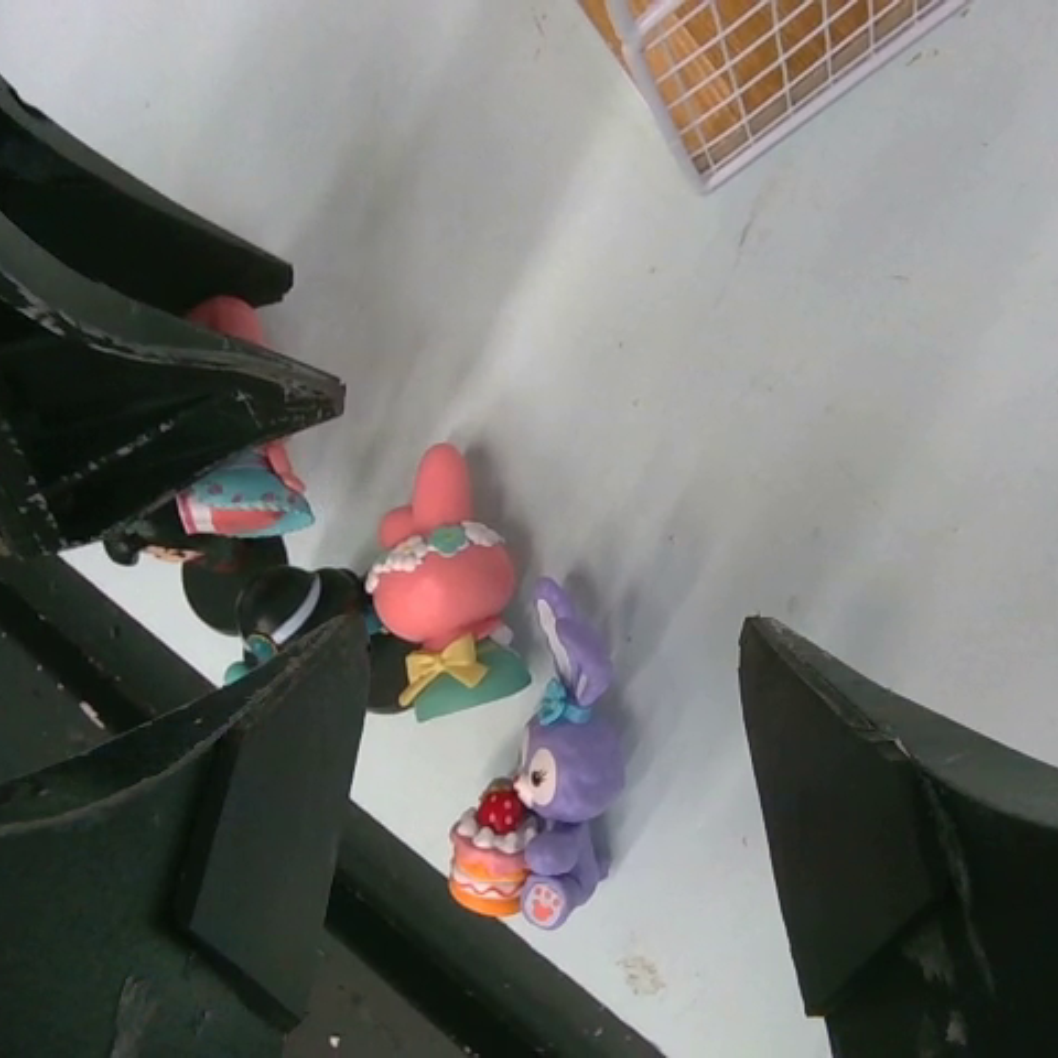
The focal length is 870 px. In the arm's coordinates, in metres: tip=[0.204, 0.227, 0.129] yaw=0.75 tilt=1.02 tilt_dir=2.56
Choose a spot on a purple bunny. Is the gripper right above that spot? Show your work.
Purple bunny: at (571, 776)
Where the gripper would land: (700, 623)
Gap right in the picture ≈ -0.028 m
Gap up in the picture ≈ -0.041 m
Picture right, in the arm's axes = (cos(yaw), sin(yaw)) = (cos(0.75), sin(0.75)) = (0.732, 0.682)
Picture up, in the arm's axes = (-sin(yaw), cos(yaw)) = (-0.682, 0.732)
Move = gap right × picture right + gap up × picture up = -0.028 × (0.732, 0.682) + (-0.041) × (-0.682, 0.732) = (0.007, -0.049) m
New position = tip + move = (0.204, 0.227) + (0.007, -0.049) = (0.211, 0.178) m
Length of the move = √(0.007² + (-0.049)²) = 0.049 m
Lined up (within 0.02 m)? 0.049 ≥ 0.02, so no
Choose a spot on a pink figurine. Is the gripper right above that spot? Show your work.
Pink figurine: at (444, 578)
Where the gripper would land: (700, 623)
Gap right in the picture ≈ -0.063 m
Gap up in the picture ≈ 0.013 m
Picture right, in the arm's axes = (cos(yaw), sin(yaw)) = (cos(0.75), sin(0.75)) = (0.732, 0.682)
Picture up, in the arm's axes = (-sin(yaw), cos(yaw)) = (-0.682, 0.732)
Move = gap right × picture right + gap up × picture up = -0.063 × (0.732, 0.682) + 0.013 × (-0.682, 0.732) = (-0.055, -0.033) m
New position = tip + move = (0.204, 0.227) + (-0.055, -0.033) = (0.149, 0.194) m
Length of the move = √((-0.055)² + (-0.033)²) = 0.064 m
Lined up (within 0.02 m)? 0.064 ≥ 0.02, so no
